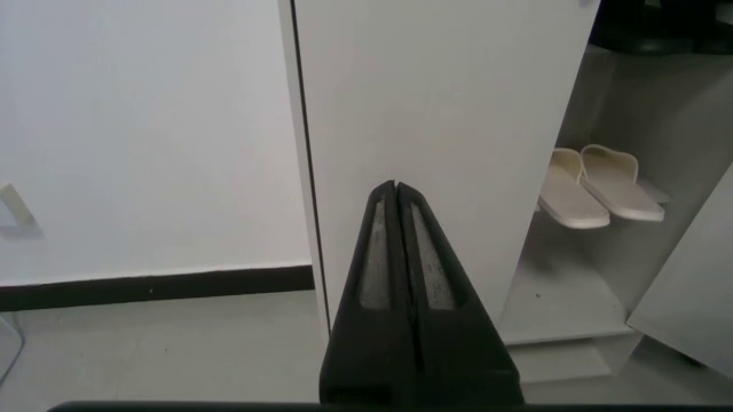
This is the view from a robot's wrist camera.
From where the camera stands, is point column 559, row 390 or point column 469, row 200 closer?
Point column 469, row 200, I think.

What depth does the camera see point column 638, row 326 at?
Roughly 509 millimetres.

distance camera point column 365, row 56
256 millimetres, roughly.

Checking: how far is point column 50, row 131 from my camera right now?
Approximately 529 millimetres.

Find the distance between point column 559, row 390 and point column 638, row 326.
Just about 161 millimetres.

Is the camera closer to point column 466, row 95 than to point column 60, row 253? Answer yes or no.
yes

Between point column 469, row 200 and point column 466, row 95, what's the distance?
It comes to 101 millimetres.

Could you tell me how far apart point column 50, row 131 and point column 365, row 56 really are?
My estimate is 517 millimetres.

